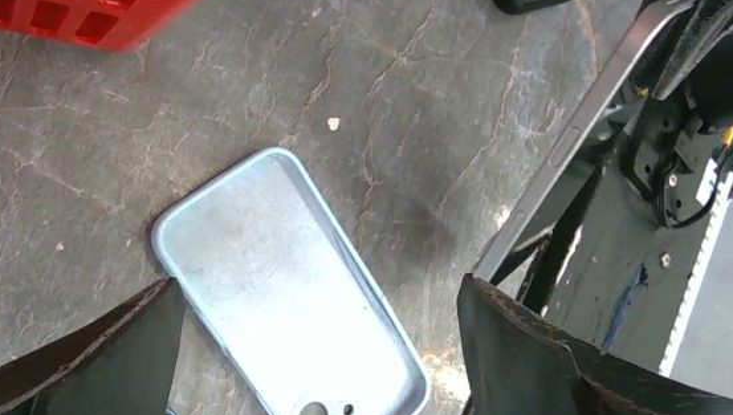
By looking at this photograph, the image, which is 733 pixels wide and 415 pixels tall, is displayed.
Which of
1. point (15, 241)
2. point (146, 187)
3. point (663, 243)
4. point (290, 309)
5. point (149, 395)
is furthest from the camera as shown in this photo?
point (663, 243)

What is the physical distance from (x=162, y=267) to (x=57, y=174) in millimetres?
56

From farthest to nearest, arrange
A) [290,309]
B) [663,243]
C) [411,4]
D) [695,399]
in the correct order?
[663,243] > [411,4] > [290,309] > [695,399]

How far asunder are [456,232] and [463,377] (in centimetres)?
7.9

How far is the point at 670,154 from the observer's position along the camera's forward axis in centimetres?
40.5

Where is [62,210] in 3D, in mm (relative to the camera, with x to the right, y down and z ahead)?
(-120, 1, 218)

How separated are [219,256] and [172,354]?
11.5 centimetres

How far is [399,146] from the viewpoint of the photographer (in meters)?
0.30

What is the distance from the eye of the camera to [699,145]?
0.42 metres

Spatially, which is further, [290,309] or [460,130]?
[460,130]

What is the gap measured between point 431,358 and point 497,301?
0.630 ft

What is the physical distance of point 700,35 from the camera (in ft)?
0.65

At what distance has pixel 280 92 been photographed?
27.1cm

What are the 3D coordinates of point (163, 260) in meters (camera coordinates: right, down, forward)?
(-0.085, 0.022, 0.235)

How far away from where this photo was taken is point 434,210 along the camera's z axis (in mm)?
314

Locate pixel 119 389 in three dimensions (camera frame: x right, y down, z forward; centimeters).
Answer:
(-4.4, 3.3, 9.9)

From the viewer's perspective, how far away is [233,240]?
0.25 m

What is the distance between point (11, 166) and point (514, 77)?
0.27 meters

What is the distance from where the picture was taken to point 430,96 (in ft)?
1.04

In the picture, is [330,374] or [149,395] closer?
[149,395]

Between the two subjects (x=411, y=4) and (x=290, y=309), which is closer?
(x=290, y=309)

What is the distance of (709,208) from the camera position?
0.42 meters

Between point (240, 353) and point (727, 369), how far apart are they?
381mm
